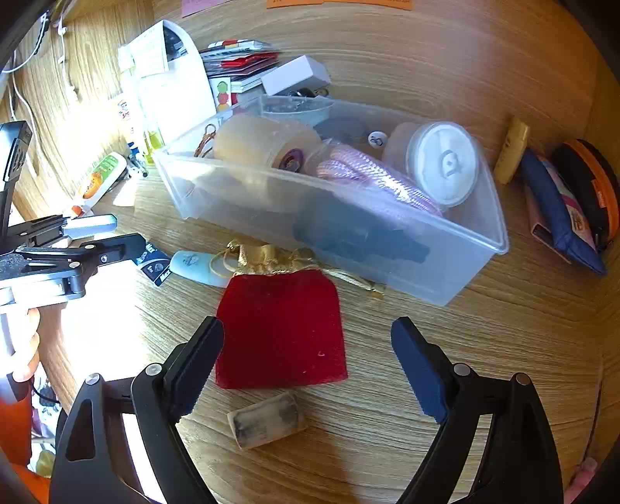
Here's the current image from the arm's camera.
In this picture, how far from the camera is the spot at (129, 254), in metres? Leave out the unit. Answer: 0.137
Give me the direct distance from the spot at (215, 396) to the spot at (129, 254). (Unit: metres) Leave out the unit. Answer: 0.114
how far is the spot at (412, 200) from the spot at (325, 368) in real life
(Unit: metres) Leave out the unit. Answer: 0.104
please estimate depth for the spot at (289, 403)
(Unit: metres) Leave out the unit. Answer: 0.110
